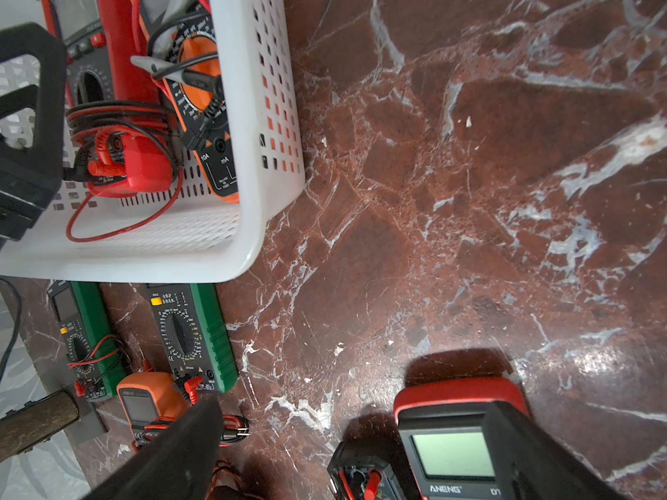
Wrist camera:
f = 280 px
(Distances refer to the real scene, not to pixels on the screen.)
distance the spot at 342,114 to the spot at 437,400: 20cm
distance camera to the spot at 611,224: 15cm
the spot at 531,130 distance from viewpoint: 16cm
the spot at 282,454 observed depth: 32cm
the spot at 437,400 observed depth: 19cm
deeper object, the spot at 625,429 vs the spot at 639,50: the spot at 625,429
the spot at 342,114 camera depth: 21cm
